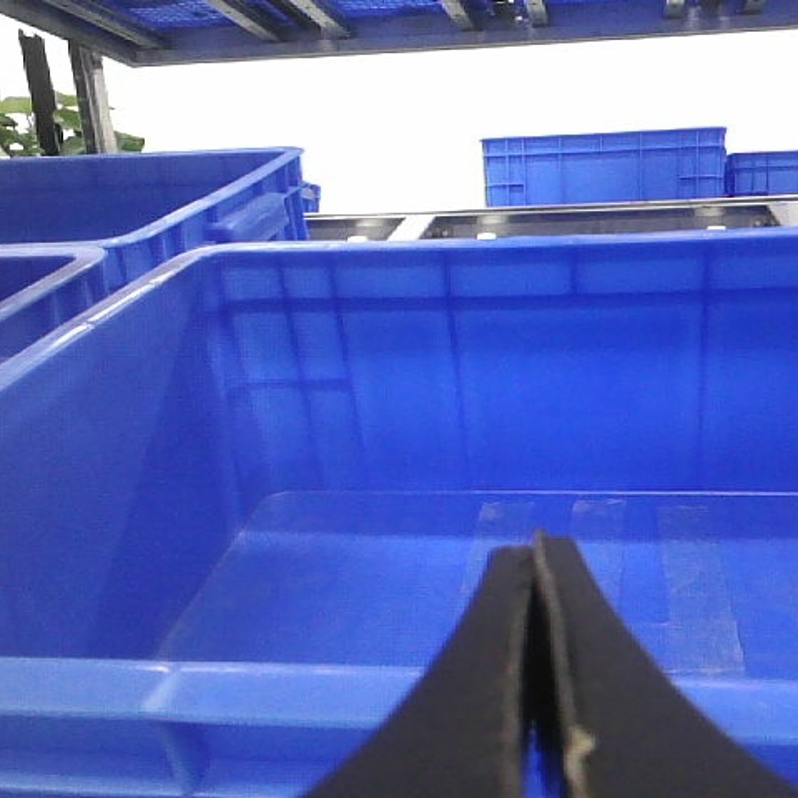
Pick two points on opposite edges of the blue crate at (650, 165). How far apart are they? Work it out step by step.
Real span ≈ 41.8 cm
Opposite edges: (486, 173), (724, 161)
Apparent span = √((724 - 486)² + (173 - 161)²) = 238 px
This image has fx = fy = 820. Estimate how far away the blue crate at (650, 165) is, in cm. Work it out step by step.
Distance = focal length × real span / apparent span = 820 × 41.8 / 238 = 144.0 cm
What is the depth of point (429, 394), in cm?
47.9
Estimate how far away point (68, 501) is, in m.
0.336
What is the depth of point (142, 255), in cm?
50.1
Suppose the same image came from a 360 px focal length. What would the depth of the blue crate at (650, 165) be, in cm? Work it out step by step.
Distance = focal length × real span / apparent span = 360 × 41.8 / 238 = 63.2 cm
